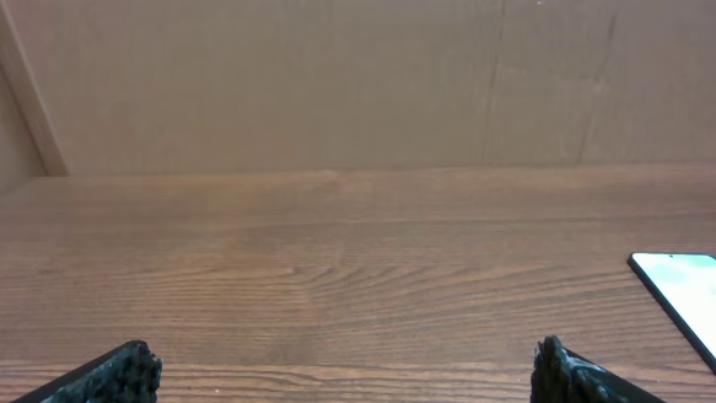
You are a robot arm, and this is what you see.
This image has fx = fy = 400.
- lateral move to align with the phone @ (694, 286): right: 30.0 centimeters
- the phone @ (694, 286) ahead of fingertips along the gripper's axis: 21.4 centimeters
